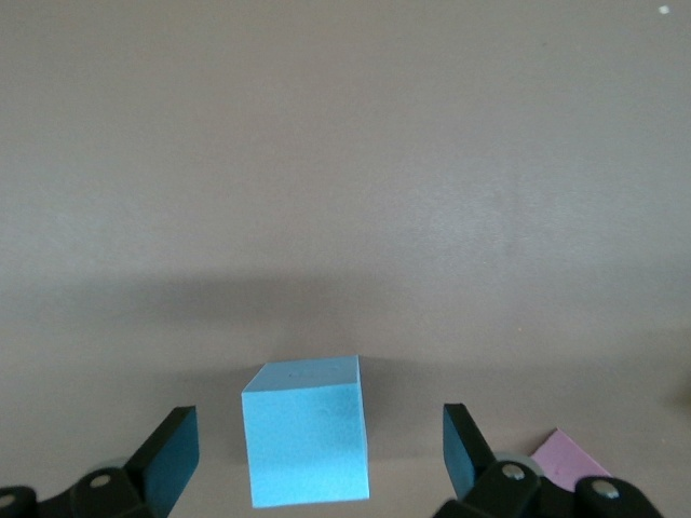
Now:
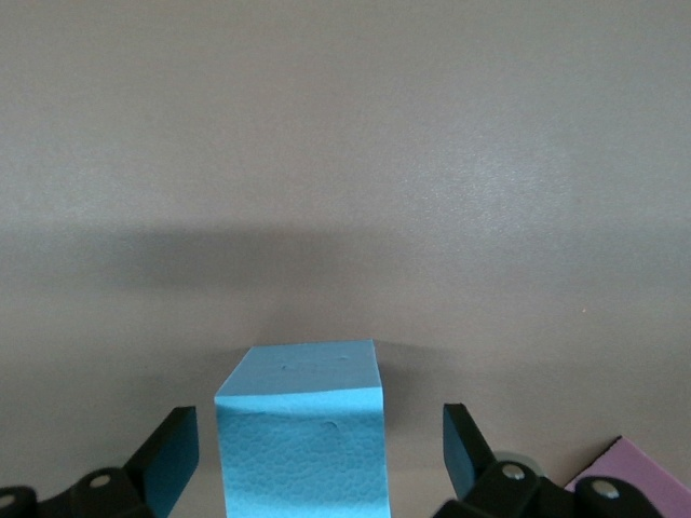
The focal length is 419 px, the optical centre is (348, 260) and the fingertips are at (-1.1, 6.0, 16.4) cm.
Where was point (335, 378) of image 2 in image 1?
[327, 380]
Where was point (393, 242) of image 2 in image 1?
[371, 280]
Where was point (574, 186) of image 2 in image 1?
[506, 235]
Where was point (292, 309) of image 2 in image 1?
[296, 333]
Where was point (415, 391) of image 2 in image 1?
[391, 394]
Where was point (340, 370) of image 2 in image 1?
[331, 375]
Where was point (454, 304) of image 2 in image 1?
[419, 327]
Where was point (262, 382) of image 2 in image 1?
[274, 384]
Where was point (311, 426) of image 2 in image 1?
[309, 412]
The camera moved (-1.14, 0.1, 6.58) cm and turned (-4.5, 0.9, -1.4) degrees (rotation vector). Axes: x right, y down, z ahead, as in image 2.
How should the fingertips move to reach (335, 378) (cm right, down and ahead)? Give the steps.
Same point in image 1: (327, 380)
Lens distortion: small
Corrected for the turn = (327, 380) rotated by (4.5, -0.9, 1.4) degrees = (318, 345)
Parallax in y = 345 - 378 = -33 px
Pixels from centre = 345 - 260 = 85 px
Depth = (focal length * move down - pixels from centre * move ahead) / parallax = (419 * 0.1 - 85 * 6.58) / (-33) = (41.9 - 559.3) / (-33) = -517.4 / (-33) = 15.7 cm
Right of the camera = (x - centre x) * depth / focal length = (335 - 348) * 15.7 / 419 = -0.5 cm
Down from the camera = (y - centre y) * depth / focal length = (378 - 260) * 15.7 / 419 = 4.4 cm
From the fingertips = (right, down, depth) - fingertips = (-0.5, 4.4, 15.7) - (-1.1, 6.0, 16.4) = (0.6, -1.6, -0.7) cm
If I closed now, would that point be between the fingertips? maybe
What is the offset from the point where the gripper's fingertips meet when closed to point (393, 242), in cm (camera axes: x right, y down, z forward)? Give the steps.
Same point in image 1: (371, 280)
Lens distortion: small
Corrected for the turn = (371, 280) rotated by (4.5, -0.9, 1.4) degrees = (364, 248)
Parallax in x = 364 - 393 = -29 px
Pixels from centre = 364 - 348 = 16 px
Depth = (focal length * move right - pixels from centre * move ahead) / parallax = (419 * (-1.14) - 16 * 6.58) / (-29) = (-477.66 - 105.28) / (-29) = -582.94 / (-29) = 20.1 cm
Right of the camera = (x - centre x) * depth / focal length = (393 - 348) * 20.1 / 419 = 2.2 cm
Down from the camera = (y - centre y) * depth / focal length = (242 - 260) * 20.1 / 419 = -0.9 cm
From the fingertips = (right, down, depth) - fingertips = (2.2, -0.9, 20.1) - (-1.1, 6.0, 16.4) = (3.3, -6.9, 3.7) cm
If I closed now, would that point be between the fingertips? no
